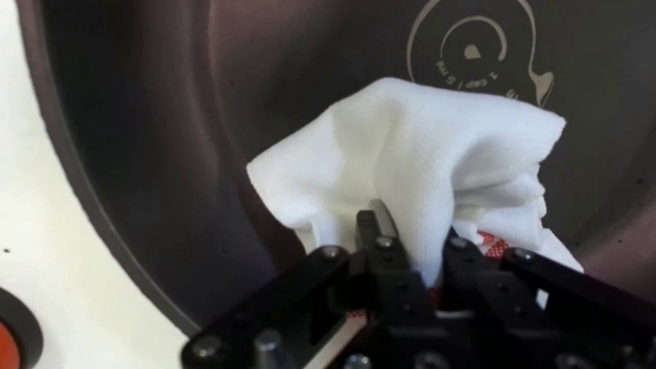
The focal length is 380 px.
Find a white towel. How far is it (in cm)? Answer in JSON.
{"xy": [436, 150], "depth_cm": 12.8}
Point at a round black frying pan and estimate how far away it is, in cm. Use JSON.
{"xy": [181, 82], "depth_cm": 16.3}
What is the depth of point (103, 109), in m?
0.135
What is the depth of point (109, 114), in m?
0.137
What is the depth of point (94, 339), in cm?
21.8
